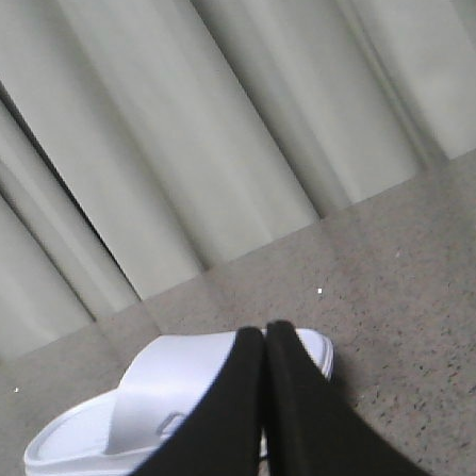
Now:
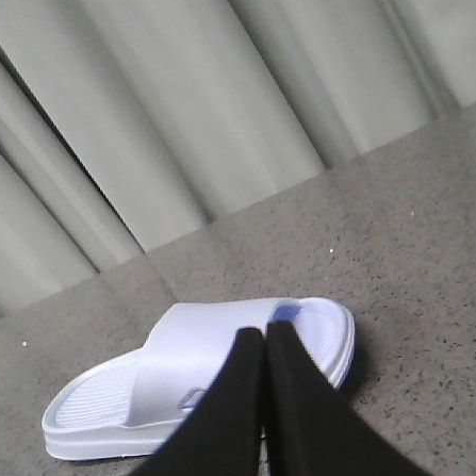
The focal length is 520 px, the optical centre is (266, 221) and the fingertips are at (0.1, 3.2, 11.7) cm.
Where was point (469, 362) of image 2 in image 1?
[442, 385]
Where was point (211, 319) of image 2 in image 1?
[194, 349]
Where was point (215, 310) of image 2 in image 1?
[199, 340]
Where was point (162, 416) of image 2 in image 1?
[141, 443]
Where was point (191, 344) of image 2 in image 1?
[173, 371]
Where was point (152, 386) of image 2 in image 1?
[132, 412]
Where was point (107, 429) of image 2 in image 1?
[87, 459]
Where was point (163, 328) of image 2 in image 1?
[146, 358]
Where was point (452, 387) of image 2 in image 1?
[425, 408]
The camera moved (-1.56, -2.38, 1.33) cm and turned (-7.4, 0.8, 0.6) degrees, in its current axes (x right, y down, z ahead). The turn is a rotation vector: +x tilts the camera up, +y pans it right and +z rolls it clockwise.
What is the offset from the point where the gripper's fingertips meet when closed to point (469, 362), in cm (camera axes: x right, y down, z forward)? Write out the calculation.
Same point in image 1: (442, 385)
Lens distortion: small
Without the rotation = (442, 385) rotated by (7.4, -0.8, -0.6) degrees = (430, 311)
Shift in y = 311 − 362 = -51 px
Pixels from centre = 311 − 221 = 90 px
Depth = (focal length × move down − pixels from centre × move ahead) / shift = (520 × (-2.38) − 90 × 1.33) / (-51) = (-1237.6 − 119.7) / (-51) = -1357.3 / (-51) = 26.6 cm
Right of the camera = (x − centre x) × depth / focal length = (469 − 266) × 26.6 / 520 = 10.4 cm
Down from the camera = (y − centre y) × depth / focal length = (362 − 221) × 26.6 / 520 = 7.2 cm
From the fingertips = (right, down, depth) − fingertips = (10.4, 7.2, 26.6) − (0.1, 3.2, 11.7) = (10.3, 4.0, 14.9) cm
Would closing now pinch that exact spot? no
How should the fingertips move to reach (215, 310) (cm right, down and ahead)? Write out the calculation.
Same point in image 1: (199, 340)
Lens distortion: small
Without the rotation = (199, 340) rotated by (7.4, -0.8, -0.6) degrees = (194, 272)
Shift in y = 272 − 310 = -38 px
Pixels from centre = 272 − 221 = 51 px
Depth = (focal length × move down − pixels from centre × move ahead) / shift = (520 × (-2.38) − 51 × 1.33) / (-38) = (-1237.6 − 67.83) / (-38) = -1305.43 / (-38) = 34.4 cm
Right of the camera = (x − centre x) × depth / focal length = (215 − 266) × 34.4 / 520 = -3.4 cm
Down from the camera = (y − centre y) × depth / focal length = (310 − 221) × 34.4 / 520 = 5.9 cm
From the fingertips = (right, down, depth) − fingertips = (-3.4, 5.9, 34.4) − (0.1, 3.2, 11.7) = (-3.5, 2.7, 22.7) cm
Would closing now pinch that exact spot? no
